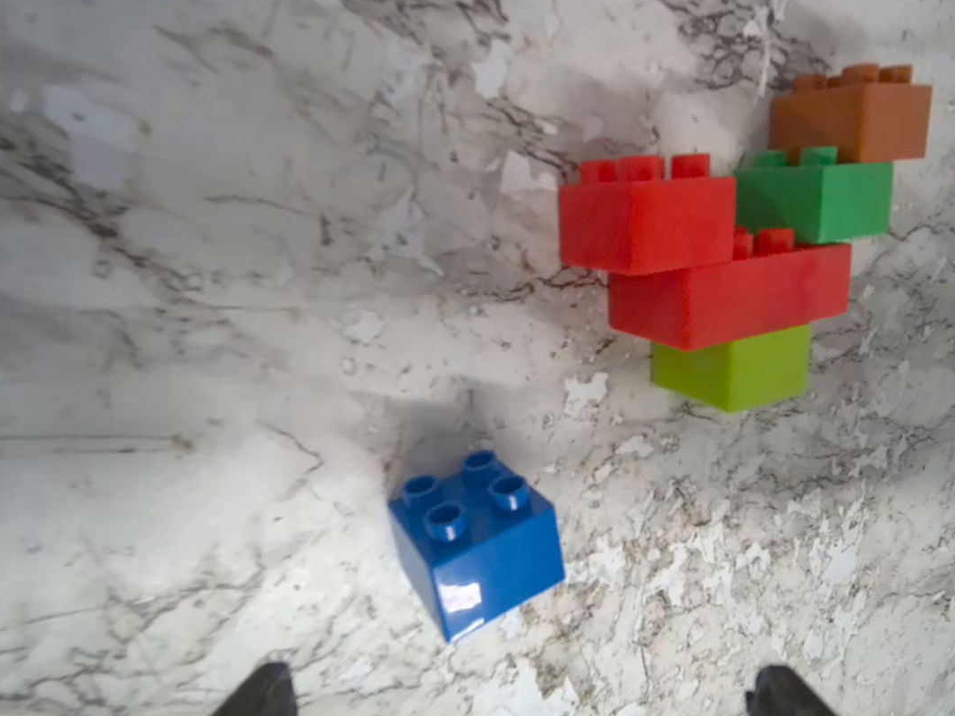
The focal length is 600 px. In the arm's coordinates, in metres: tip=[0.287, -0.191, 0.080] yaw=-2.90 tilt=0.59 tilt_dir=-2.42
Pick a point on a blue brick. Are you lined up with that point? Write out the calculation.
Blue brick: pixel (471, 522)
Going straight down, the gripper lands at: (421, 564)
Gap right in the image ≈ 0.014 m
Gap up in the image ≈ 0.005 m
Image right, in the arm's axes = (cos(yaw), sin(yaw)) = (cos(-2.90), sin(-2.90)) = (-0.971, -0.239)
Image up, in the arm's axes = (-sin(yaw), cos(yaw)) = (0.239, -0.971)
Move = gap right × image right + gap up × image up = 0.014 × (-0.971, -0.239) + 0.005 × (0.239, -0.971) = (-0.012, -0.008) m
Goal = tip + move = (0.287, -0.191) + (-0.012, -0.008) = (0.275, -0.199) m
Length of the move = √((-0.012)² + (-0.008)²) = 0.014 m
Lined up (within 0.02 m)? 0.014 < 0.02, so yes
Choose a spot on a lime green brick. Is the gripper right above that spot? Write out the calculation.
Lime green brick: pixel (746, 373)
Going straight down, the gripper lands at: (421, 564)
Gap right in the image ≈ 0.089 m
Gap up in the image ≈ 0.030 m
Image right, in the arm's axes = (cos(yaw), sin(yaw)) = (cos(-2.90), sin(-2.90)) = (-0.971, -0.239)
Image up, in the arm's axes = (-sin(yaw), cos(yaw)) = (0.239, -0.971)
Move = gap right × image right + gap up × image up = 0.089 × (-0.971, -0.239) + 0.030 × (0.239, -0.971) = (-0.079, -0.050) m
Goal = tip + move = (0.287, -0.191) + (-0.079, -0.050) = (0.208, -0.241) m
Length of the move = √((-0.079)² + (-0.050)²) = 0.093 m
Lined up (within 0.02 m)? 0.093 ≥ 0.02, so no
